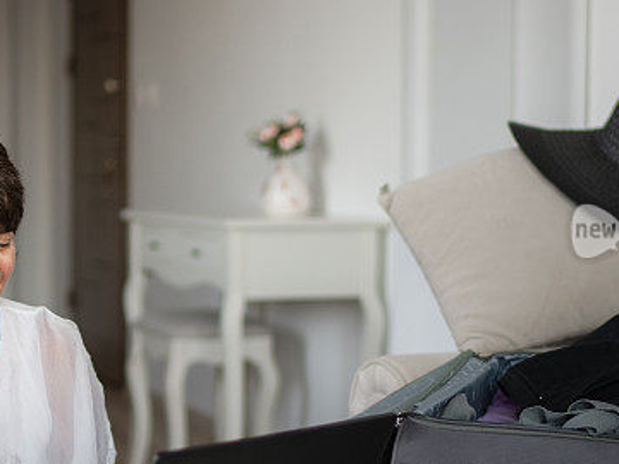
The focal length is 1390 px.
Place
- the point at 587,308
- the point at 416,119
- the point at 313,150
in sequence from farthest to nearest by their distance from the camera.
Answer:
the point at 313,150, the point at 416,119, the point at 587,308

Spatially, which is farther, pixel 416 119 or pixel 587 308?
pixel 416 119

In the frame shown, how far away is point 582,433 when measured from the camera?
1.68 m

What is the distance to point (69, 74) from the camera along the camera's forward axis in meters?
7.32

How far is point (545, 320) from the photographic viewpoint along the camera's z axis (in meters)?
2.35

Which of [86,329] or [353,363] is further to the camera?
[86,329]

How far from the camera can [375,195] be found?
4.05 meters

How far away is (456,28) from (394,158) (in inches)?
16.3

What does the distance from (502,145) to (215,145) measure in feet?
5.72

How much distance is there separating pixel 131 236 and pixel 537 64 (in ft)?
5.01

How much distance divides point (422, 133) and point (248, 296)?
0.67 metres

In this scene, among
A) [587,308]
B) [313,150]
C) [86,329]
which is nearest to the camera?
[587,308]

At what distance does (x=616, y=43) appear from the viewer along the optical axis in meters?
3.34

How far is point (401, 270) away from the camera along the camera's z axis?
3.87m

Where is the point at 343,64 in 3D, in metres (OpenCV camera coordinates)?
(0.10, -0.52, 4.30)

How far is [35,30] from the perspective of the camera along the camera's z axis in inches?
300

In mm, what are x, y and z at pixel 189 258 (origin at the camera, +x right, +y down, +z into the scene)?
(-359, 80, 4155)

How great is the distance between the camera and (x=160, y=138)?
5951mm

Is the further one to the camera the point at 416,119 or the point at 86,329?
the point at 86,329

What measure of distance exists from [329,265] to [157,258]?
0.72m

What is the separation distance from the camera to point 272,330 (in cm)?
488

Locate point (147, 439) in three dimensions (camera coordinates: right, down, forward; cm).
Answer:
(-52, 67, 446)

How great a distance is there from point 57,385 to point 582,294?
114cm
